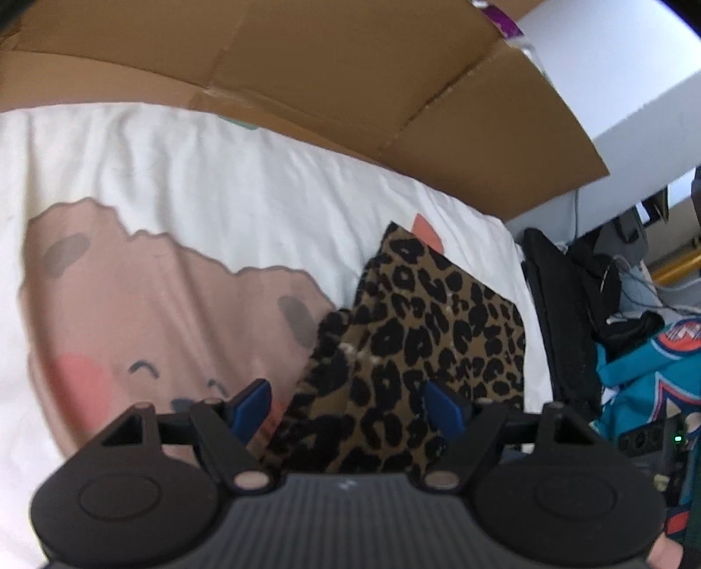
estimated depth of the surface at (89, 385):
10.0 cm.
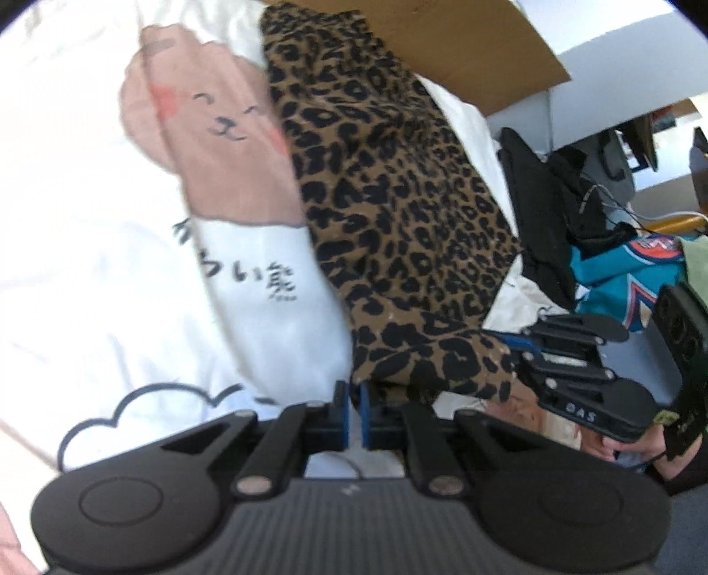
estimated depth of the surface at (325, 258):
22.2 cm.
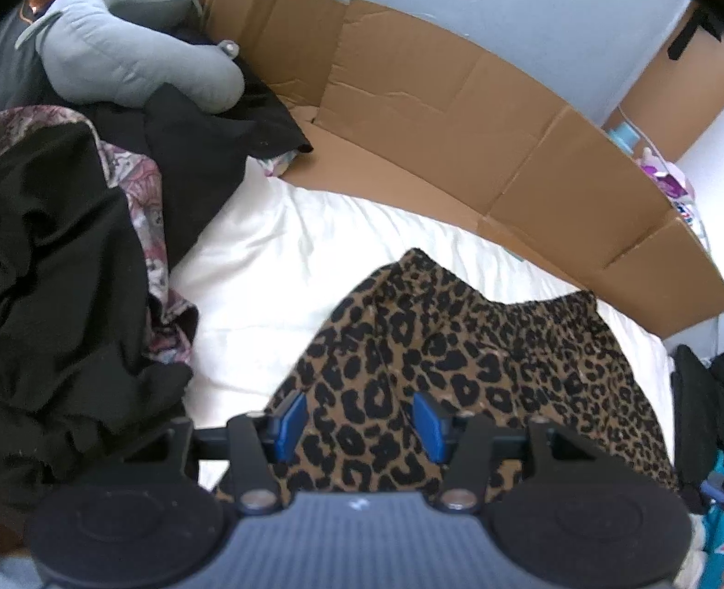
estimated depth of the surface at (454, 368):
28.6 cm.
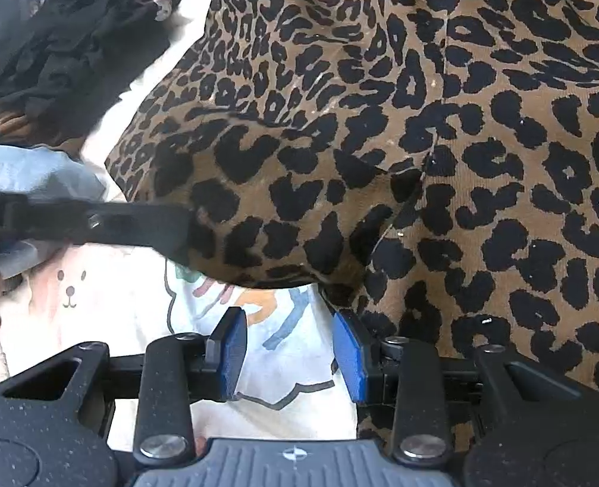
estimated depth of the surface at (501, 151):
17.9 cm.
